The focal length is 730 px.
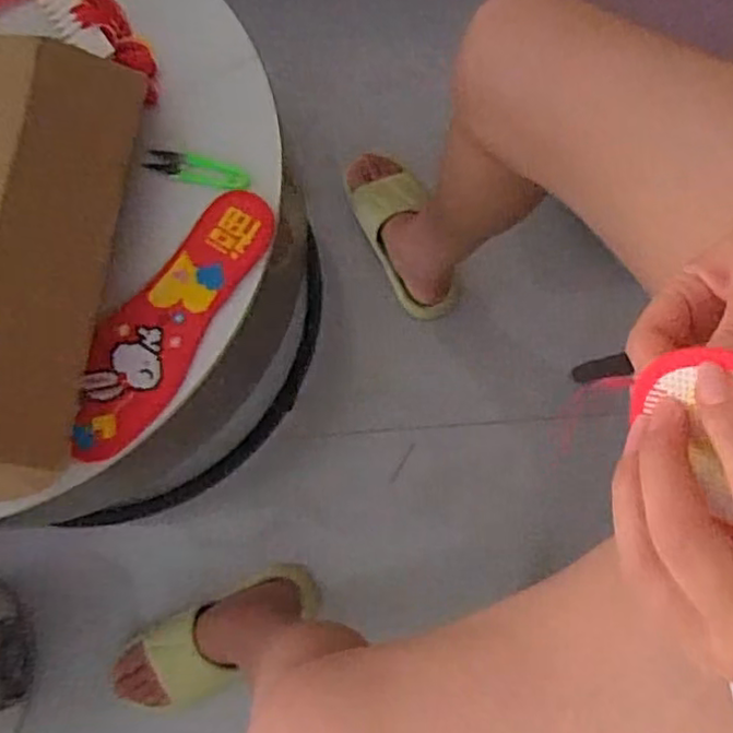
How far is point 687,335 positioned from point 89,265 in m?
0.491

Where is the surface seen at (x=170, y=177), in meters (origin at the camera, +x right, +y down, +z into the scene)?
(-0.166, -0.162, 0.629)

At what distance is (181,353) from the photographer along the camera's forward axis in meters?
0.591

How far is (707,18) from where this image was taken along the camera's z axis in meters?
0.855

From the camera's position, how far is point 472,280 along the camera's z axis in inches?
43.24

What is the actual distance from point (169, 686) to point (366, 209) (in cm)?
59.4

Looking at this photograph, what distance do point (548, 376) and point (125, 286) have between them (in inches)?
28.69

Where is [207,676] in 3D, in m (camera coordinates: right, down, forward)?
(-0.171, 0.335, 0.814)

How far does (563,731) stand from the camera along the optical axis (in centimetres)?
37.8

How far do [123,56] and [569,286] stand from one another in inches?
28.34

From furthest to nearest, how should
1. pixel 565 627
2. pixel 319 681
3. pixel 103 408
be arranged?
pixel 103 408 → pixel 319 681 → pixel 565 627

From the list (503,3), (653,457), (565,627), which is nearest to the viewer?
(653,457)

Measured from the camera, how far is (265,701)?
0.492 metres

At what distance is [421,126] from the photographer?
4.282 feet

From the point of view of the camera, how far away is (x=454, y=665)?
0.430 metres

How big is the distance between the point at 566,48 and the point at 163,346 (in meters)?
0.382

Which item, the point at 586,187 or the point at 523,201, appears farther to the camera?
the point at 523,201

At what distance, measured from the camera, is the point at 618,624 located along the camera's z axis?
402mm

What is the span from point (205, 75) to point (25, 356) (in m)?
0.281

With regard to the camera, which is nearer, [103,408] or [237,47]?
[103,408]

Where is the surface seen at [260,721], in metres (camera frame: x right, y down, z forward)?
(-0.066, 0.226, 0.477)

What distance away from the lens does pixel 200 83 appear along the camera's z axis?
0.640m

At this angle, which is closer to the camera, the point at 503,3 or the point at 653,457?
the point at 653,457
